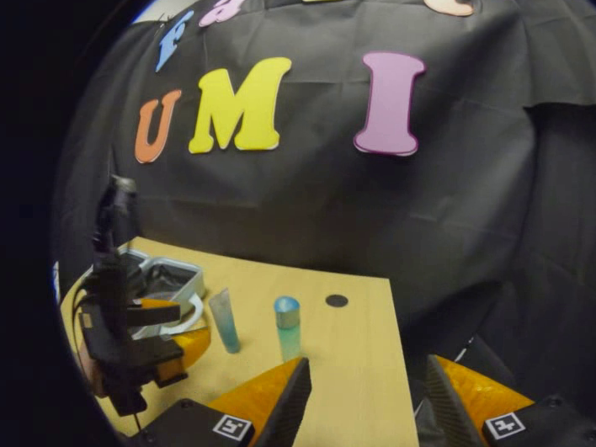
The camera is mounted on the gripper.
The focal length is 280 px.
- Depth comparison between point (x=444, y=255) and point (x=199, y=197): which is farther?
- Point (x=199, y=197) sits farther back.
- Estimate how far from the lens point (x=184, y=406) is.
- Its depth is about 7.4 cm.
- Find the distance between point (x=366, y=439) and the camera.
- Roughly 27.7 cm.
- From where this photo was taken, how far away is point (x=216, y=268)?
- The camera is 83.0 cm from point (x=216, y=268).
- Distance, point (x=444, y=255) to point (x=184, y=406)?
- The distance is about 79.0 cm.
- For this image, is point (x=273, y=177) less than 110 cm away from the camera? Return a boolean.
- true
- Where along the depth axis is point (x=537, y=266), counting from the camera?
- It's roughly 51.4 cm from the lens.
